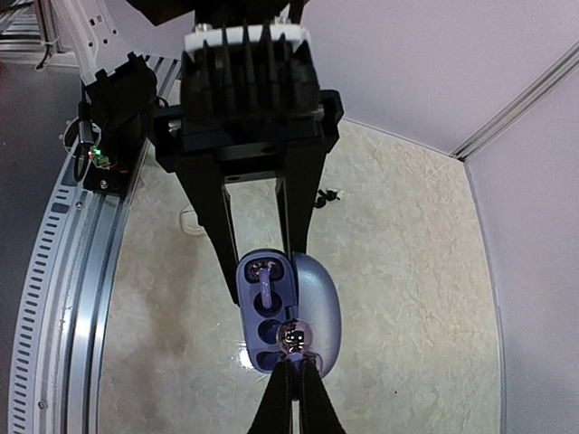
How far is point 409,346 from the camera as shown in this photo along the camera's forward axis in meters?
0.443

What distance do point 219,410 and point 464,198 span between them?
65.9 cm

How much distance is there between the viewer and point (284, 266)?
0.141 metres

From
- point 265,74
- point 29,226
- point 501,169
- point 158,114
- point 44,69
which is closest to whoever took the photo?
point 265,74

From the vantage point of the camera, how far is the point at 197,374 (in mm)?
334

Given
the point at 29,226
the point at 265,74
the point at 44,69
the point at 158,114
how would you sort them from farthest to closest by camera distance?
the point at 44,69 → the point at 29,226 → the point at 158,114 → the point at 265,74

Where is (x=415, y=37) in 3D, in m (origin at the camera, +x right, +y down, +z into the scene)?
(0.227, -0.324, 0.466)

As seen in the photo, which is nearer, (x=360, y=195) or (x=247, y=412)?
(x=247, y=412)

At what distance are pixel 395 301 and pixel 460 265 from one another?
194 millimetres

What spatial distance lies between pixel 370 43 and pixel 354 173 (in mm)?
245

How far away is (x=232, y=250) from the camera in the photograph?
148mm

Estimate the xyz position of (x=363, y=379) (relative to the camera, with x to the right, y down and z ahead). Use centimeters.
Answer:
(10.5, 23.8, 39.7)

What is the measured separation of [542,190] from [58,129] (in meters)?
0.928

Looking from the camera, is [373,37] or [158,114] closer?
[158,114]

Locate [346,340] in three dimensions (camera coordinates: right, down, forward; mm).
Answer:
(79, 180, 416)

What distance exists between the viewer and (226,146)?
140mm

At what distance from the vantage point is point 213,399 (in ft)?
1.070

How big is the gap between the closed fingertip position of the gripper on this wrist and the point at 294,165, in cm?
9.2

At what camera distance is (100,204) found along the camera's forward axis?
1.241 ft

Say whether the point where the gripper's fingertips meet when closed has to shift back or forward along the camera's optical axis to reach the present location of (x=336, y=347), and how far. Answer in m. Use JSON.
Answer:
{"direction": "forward", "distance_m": 0.031}

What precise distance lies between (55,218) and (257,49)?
425 mm

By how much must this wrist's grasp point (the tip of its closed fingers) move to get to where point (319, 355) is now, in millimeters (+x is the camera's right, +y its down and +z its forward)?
(11, 5, 25)

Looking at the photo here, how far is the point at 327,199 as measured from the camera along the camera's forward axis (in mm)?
507

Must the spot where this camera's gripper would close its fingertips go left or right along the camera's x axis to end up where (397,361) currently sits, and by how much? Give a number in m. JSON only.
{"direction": "right", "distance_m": 0.165}

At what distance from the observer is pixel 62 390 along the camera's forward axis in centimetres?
26.2

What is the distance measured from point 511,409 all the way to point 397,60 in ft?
2.492

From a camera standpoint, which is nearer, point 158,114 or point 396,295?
point 158,114
